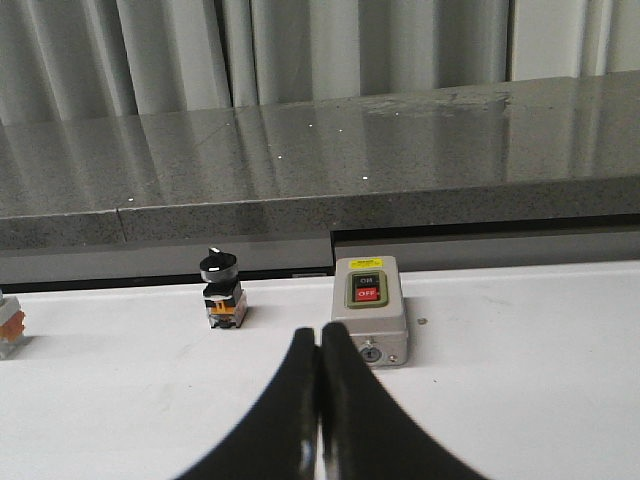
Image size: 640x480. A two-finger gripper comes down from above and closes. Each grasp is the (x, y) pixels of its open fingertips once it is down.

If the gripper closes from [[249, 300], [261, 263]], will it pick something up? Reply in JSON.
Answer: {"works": false, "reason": "misses"}

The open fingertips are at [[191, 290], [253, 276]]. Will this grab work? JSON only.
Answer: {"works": true}

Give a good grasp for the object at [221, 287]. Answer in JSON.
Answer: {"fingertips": [[192, 289], [252, 276]]}

